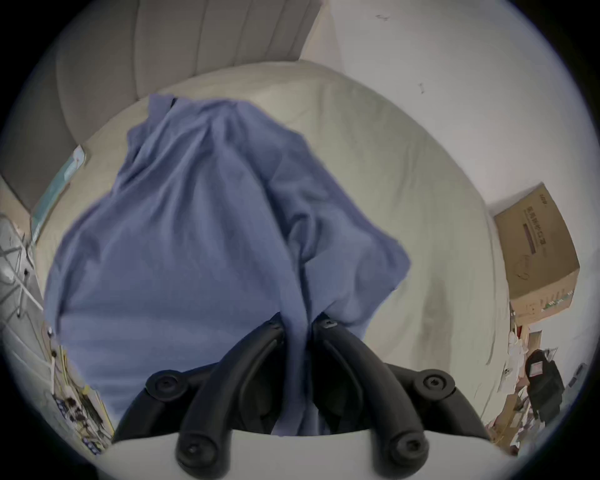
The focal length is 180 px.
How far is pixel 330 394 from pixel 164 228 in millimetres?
171

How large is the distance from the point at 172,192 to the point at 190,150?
56 millimetres

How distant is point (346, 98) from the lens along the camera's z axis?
390mm

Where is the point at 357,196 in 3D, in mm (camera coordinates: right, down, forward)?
(76, -60, 224)

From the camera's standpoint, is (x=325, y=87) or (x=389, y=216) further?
(x=325, y=87)

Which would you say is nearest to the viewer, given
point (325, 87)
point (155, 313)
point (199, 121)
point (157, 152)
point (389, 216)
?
point (155, 313)

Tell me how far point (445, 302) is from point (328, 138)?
0.332m

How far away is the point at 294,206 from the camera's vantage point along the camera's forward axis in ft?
0.543

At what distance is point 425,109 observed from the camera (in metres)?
0.557

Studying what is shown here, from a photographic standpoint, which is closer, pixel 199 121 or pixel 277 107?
pixel 199 121

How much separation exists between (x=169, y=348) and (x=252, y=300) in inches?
3.31

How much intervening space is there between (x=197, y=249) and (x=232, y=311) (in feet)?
0.195

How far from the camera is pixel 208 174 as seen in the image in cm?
15.9

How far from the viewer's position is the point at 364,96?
484mm

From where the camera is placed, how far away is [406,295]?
191 mm

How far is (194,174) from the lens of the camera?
15.4 cm

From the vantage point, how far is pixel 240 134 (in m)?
0.183

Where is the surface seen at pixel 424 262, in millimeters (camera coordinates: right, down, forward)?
(187, 33, 225)

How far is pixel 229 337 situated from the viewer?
0.119 meters

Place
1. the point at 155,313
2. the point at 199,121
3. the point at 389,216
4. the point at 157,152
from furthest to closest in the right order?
the point at 389,216, the point at 199,121, the point at 157,152, the point at 155,313

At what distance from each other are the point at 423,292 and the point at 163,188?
337mm

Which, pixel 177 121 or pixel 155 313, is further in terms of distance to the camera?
pixel 177 121

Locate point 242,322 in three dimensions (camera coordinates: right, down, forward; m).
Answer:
(-0.045, 0.064, 0.125)
